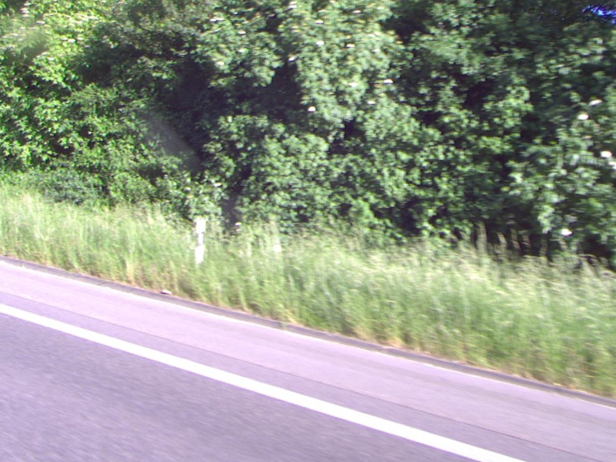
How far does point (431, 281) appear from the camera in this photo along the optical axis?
28.7 feet

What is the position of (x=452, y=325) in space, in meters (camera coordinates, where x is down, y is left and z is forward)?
(1.20, -1.89, 8.26)

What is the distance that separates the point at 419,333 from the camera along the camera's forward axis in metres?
8.20

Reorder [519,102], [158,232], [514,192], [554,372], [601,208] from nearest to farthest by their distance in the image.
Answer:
[554,372] → [601,208] → [514,192] → [519,102] → [158,232]

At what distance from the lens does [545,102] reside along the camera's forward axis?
1092cm

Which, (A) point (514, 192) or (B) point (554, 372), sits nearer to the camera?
(B) point (554, 372)

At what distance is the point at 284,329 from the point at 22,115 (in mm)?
12443

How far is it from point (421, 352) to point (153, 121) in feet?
32.2

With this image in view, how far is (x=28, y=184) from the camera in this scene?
17689mm

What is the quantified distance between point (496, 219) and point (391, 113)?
301 cm

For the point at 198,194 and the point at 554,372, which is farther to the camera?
the point at 198,194

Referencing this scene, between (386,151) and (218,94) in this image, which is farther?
(218,94)

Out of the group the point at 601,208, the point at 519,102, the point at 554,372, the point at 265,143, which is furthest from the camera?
the point at 265,143

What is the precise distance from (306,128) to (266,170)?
1186 mm

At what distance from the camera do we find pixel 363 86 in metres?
12.3

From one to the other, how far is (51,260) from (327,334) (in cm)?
616

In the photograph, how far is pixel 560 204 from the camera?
1015 cm

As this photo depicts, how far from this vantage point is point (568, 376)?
24.1ft

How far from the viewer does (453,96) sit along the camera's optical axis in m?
12.2

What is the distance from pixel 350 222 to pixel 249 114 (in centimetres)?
322

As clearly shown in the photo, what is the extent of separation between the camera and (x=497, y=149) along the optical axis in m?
10.8

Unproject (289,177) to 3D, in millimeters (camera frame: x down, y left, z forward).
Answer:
(-1070, 400, 13015)

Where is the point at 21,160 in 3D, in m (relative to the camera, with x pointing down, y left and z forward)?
(-1.93, 8.14, 17.68)
